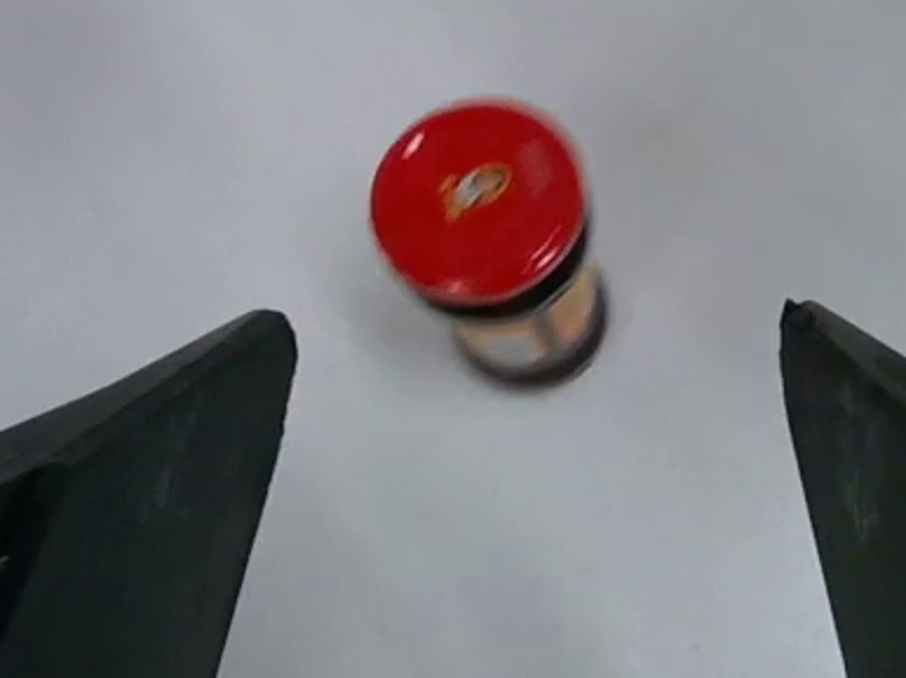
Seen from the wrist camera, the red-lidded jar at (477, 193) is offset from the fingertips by 2.1 cm to the left.
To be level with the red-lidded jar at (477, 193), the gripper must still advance 9.7 cm.
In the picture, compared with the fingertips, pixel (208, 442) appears lower.
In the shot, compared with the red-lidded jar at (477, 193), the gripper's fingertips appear lower.
